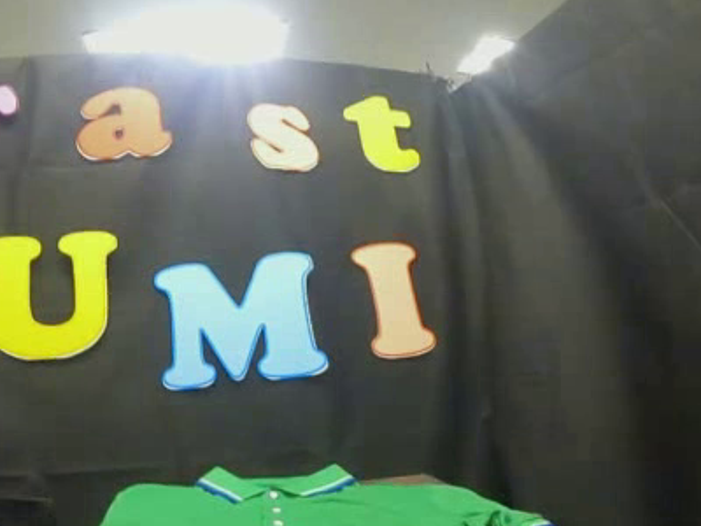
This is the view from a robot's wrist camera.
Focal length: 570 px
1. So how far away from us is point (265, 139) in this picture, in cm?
139.0 cm
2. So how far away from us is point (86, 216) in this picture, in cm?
120.0 cm
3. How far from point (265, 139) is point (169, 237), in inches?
15.0 in
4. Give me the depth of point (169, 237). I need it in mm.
1238 mm
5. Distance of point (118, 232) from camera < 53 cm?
no
